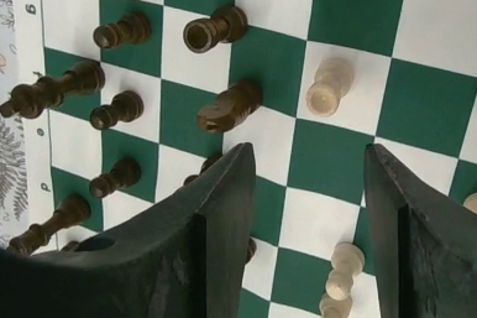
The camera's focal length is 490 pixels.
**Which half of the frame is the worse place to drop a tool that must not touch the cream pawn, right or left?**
right

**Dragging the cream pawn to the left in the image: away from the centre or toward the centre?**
toward the centre

